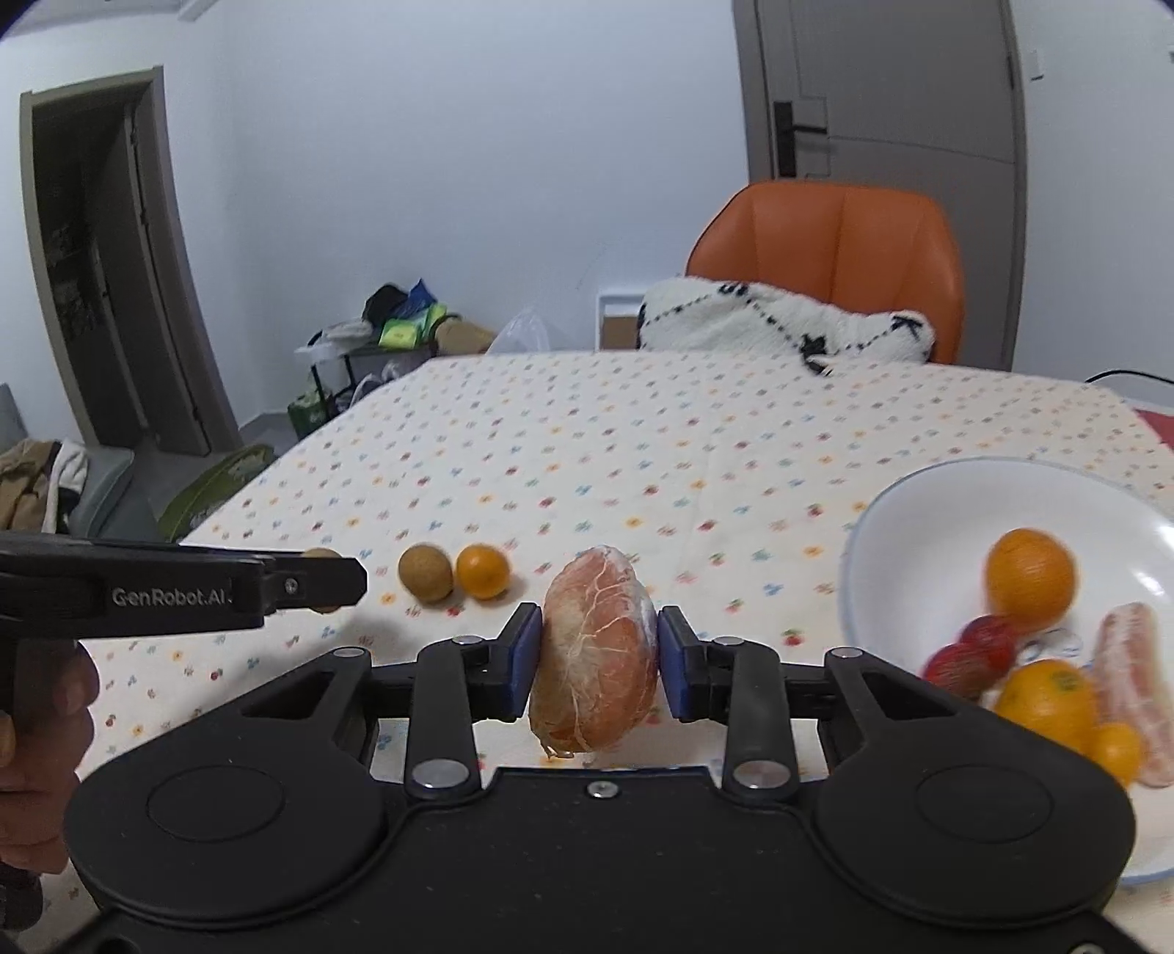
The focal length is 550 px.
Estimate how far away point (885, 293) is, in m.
0.750
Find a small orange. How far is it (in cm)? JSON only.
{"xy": [483, 568], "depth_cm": 22.8}
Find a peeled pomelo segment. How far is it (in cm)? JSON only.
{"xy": [593, 690], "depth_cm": 11.5}
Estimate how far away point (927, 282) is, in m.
0.670
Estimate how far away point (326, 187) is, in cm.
170.3
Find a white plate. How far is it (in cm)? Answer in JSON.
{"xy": [915, 555], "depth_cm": 19.7}
